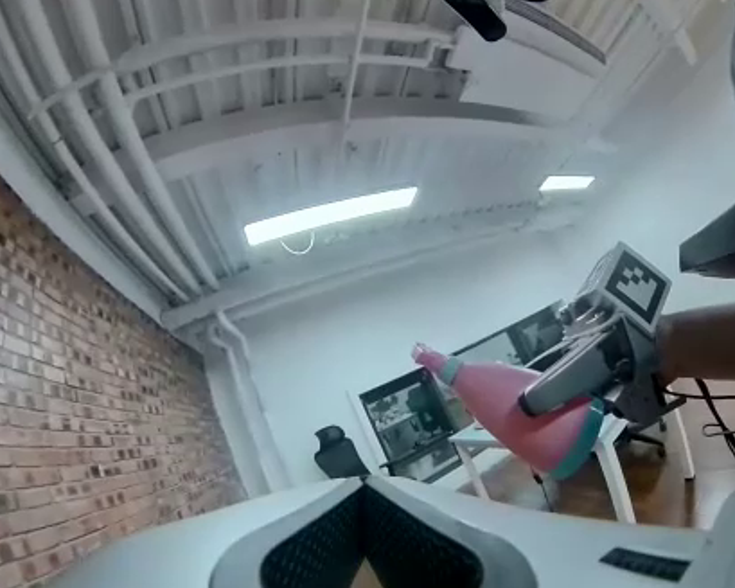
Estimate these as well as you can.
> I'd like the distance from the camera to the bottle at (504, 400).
About 207 mm.
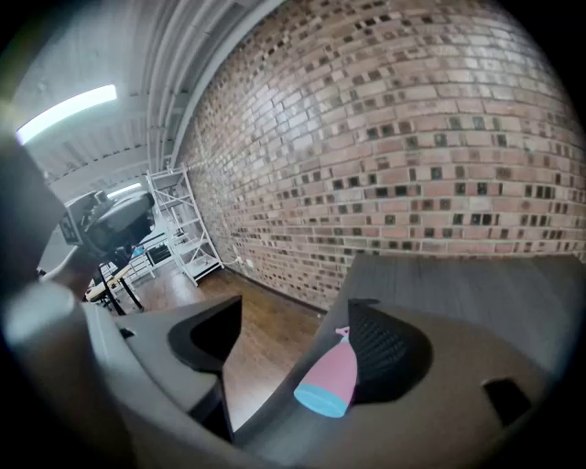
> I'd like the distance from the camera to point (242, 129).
About 815 mm.
